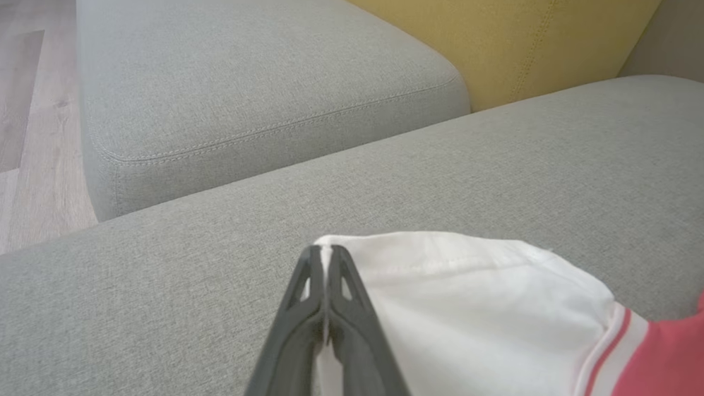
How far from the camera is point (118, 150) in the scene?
0.372m

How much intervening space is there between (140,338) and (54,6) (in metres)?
2.581

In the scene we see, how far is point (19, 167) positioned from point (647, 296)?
122.9 centimetres

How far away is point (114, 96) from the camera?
16.87 inches

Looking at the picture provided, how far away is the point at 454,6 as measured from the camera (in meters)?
0.612

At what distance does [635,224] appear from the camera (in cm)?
25.9

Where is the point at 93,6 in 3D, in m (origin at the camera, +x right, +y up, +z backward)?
(-0.552, 0.413, -0.708)

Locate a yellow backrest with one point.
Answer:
(507, 20)

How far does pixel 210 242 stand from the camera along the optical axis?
0.231m

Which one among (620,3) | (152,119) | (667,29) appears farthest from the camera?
(667,29)

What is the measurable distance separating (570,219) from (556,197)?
2.4 cm

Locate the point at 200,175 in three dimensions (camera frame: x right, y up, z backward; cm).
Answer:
(-17.4, 2.7, -38.8)

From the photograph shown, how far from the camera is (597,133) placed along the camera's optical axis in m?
0.365

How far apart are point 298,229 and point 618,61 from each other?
711 mm

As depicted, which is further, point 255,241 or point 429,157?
point 429,157

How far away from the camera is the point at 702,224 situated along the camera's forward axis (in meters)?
0.265

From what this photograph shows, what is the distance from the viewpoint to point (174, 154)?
37.6 cm

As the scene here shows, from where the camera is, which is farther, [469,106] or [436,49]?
[436,49]
